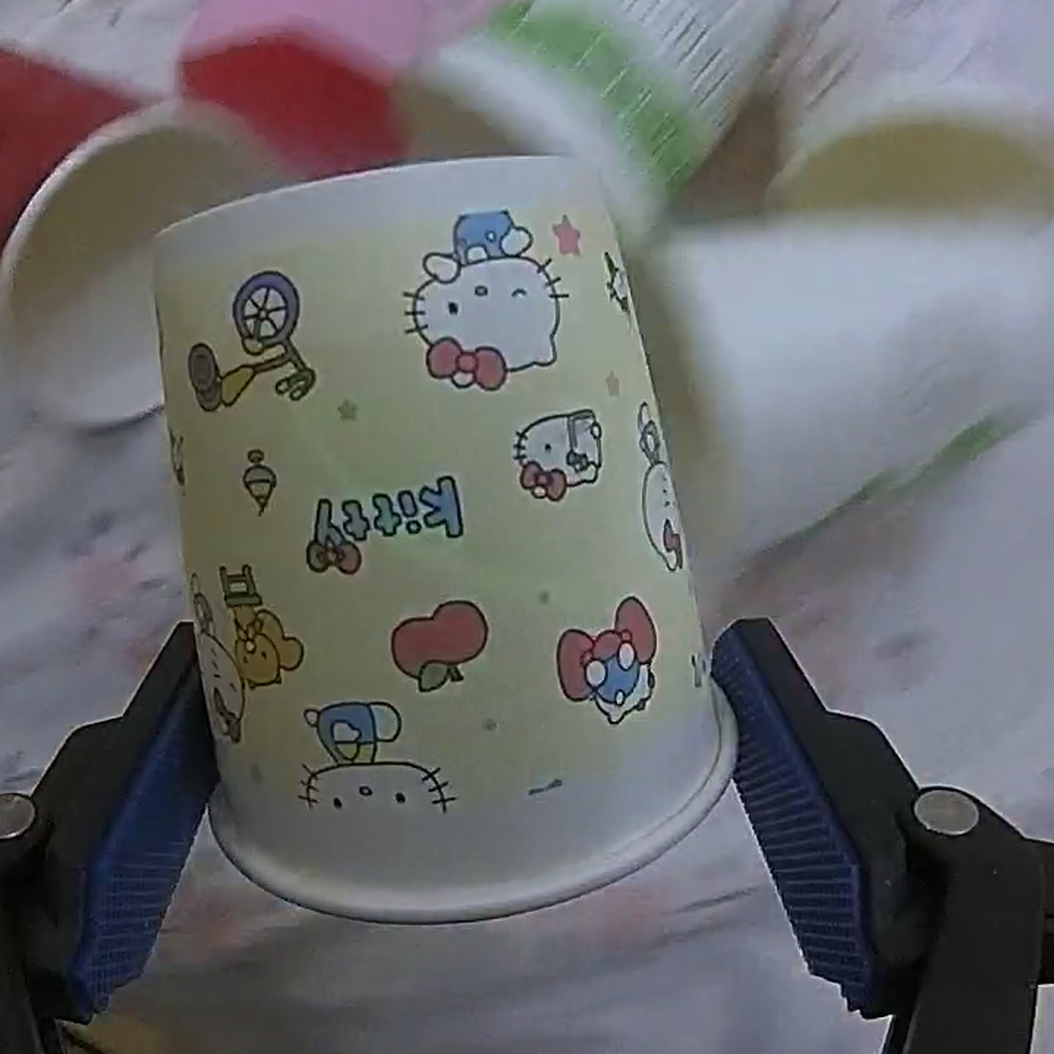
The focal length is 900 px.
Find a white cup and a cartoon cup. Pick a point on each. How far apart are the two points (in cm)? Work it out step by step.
White cup: pixel (831, 361), depth ≈ 15.2 cm
Cartoon cup: pixel (465, 711), depth ≈ 8.4 cm
Offset in the image plane ≈ 7.5 cm
Depth offset = 15.2 - 8.4 = 6.8 cm
Distance = √(offset in the image plane² + depth offset²) = √(7.5² + 6.8²) = 10.1 cm
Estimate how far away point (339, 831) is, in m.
0.085
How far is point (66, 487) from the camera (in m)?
0.251
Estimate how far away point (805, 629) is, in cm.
19.8
